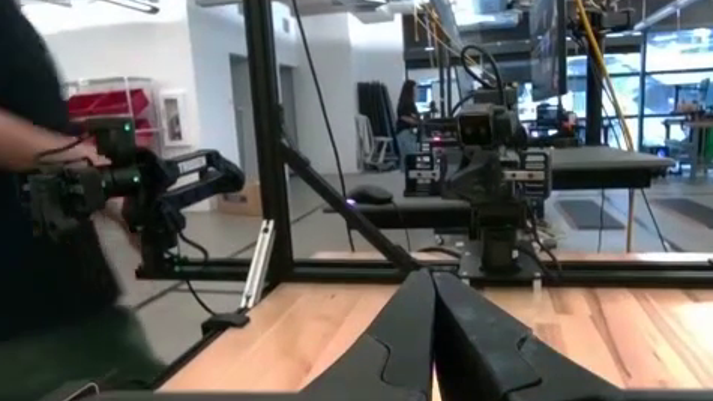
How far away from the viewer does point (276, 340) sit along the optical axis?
61.9 centimetres

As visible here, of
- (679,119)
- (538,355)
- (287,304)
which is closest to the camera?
(538,355)

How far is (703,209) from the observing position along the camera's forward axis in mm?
4468

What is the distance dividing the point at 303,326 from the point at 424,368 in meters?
0.61

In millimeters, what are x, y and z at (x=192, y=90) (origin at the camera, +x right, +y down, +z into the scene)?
(-1690, -1137, 5221)

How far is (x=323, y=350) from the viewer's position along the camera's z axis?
58.1 cm

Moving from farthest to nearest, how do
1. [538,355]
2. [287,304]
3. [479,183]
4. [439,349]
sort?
[287,304], [479,183], [439,349], [538,355]

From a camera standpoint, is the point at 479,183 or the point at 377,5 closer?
the point at 479,183

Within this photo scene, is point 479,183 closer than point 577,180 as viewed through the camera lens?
Yes

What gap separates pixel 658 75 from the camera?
4903 millimetres

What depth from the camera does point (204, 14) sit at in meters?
5.31

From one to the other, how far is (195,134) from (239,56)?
3.738 feet

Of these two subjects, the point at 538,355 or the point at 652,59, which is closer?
the point at 538,355

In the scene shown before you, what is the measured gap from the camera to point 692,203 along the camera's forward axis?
468.6 centimetres

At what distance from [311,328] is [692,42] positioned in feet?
18.90

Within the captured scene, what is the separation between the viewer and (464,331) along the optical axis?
7.6cm

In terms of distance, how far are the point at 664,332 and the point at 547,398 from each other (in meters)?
0.62

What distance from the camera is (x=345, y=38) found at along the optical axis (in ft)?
17.73

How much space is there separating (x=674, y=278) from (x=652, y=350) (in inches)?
9.15

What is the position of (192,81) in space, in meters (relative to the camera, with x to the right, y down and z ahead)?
(-1.686, -1.228, 5.206)

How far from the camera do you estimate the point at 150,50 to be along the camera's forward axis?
204.64 inches

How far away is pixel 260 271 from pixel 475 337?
724mm

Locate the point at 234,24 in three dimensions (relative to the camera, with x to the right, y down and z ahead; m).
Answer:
(-1.379, -2.006, 5.710)
